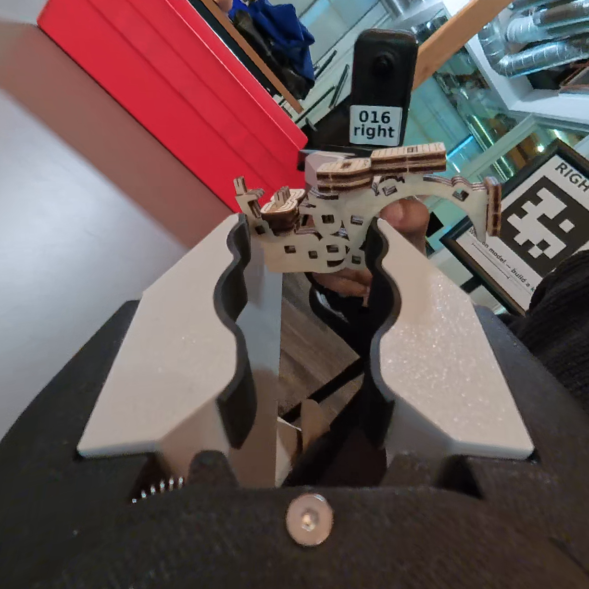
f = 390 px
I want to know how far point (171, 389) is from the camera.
3 inches

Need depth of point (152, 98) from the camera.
14 inches

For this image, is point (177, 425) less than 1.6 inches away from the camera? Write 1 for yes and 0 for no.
0

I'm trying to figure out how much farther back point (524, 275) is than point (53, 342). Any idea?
23 inches

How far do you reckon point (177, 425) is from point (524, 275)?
33 inches

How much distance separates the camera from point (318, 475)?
13 inches

